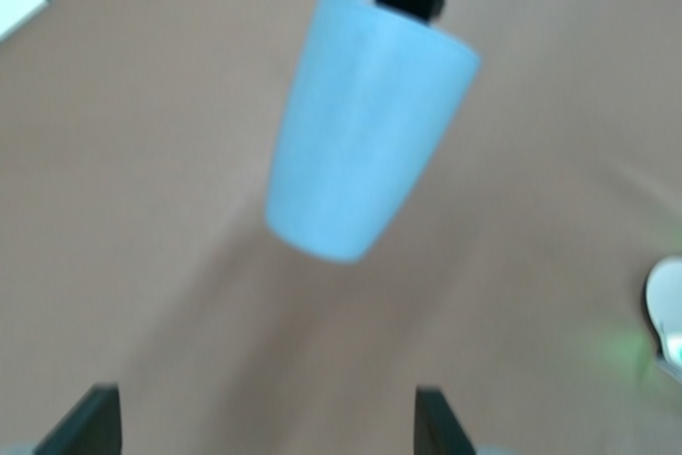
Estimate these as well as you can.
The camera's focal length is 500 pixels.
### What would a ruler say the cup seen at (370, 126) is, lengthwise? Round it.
15 centimetres

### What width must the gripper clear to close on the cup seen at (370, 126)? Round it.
9 centimetres

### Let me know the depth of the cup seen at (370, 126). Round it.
28 centimetres

